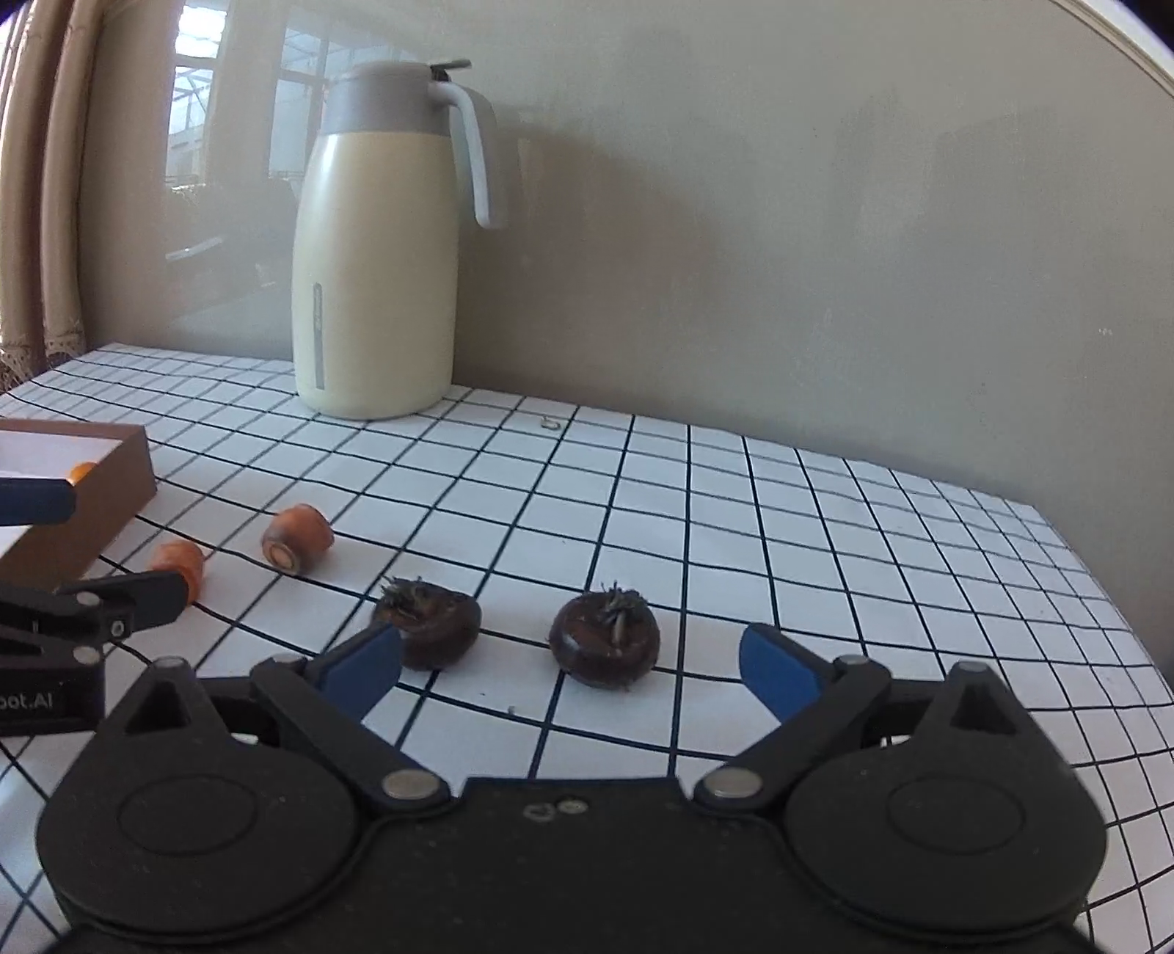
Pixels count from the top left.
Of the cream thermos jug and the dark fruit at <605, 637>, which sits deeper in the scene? The cream thermos jug
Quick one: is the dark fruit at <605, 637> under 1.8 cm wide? No
